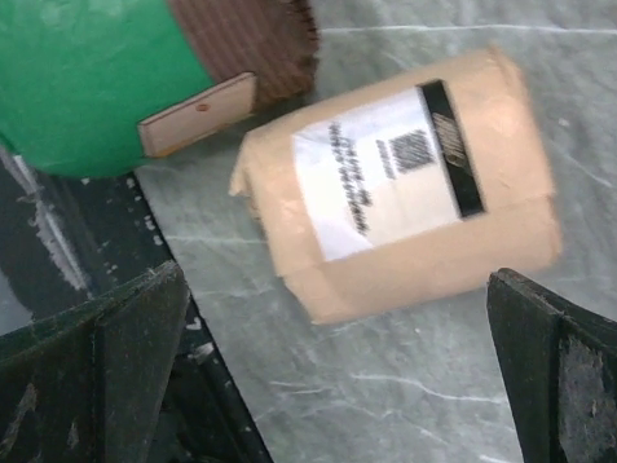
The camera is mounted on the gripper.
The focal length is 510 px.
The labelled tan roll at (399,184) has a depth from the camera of 8in.
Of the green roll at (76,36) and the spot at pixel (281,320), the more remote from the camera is the spot at pixel (281,320).
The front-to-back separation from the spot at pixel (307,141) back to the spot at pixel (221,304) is 5in.
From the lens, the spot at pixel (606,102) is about 10in away.
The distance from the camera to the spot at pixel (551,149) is 11in.
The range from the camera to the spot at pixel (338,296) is 9in.
